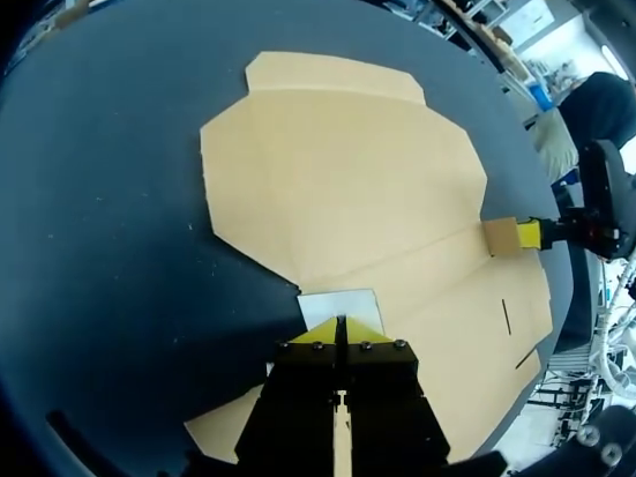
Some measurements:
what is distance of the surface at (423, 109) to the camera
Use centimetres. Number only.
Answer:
21.7
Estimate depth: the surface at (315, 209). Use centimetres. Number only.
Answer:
14.4
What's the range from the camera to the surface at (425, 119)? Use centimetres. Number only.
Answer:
21.2
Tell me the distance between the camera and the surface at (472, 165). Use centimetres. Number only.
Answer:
22.5
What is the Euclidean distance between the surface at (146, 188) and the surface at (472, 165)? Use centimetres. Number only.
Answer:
29.9
